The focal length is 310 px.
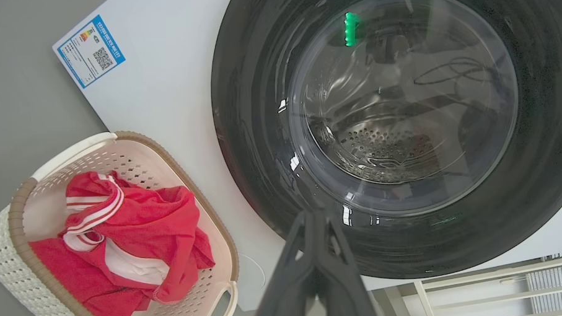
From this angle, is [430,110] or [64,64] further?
[64,64]

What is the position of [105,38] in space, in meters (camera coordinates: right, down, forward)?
(-0.235, -0.162, 0.442)

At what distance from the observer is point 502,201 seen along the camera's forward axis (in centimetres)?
35.0

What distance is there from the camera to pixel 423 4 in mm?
326

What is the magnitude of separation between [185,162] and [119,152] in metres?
0.104

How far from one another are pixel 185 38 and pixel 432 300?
1.520 metres

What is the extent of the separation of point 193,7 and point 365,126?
265mm

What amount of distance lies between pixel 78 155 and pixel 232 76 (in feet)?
0.604

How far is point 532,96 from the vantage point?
0.305m

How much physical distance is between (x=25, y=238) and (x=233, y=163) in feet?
0.733

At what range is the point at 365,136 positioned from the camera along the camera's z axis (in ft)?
1.400

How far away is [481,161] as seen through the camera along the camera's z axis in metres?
0.363

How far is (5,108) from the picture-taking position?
0.418 meters

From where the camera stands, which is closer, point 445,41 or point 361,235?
point 445,41

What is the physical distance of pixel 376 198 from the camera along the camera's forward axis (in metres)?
0.447

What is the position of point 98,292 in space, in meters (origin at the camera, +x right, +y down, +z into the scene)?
(-0.211, 0.158, 0.376)

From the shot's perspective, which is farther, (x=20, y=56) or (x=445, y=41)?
(x=20, y=56)

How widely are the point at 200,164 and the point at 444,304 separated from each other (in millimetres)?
1406

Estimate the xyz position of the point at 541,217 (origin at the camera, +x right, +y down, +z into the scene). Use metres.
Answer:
(0.323, 0.074, 0.334)

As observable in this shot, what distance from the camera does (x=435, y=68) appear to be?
0.357 m

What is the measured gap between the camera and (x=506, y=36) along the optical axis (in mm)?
302
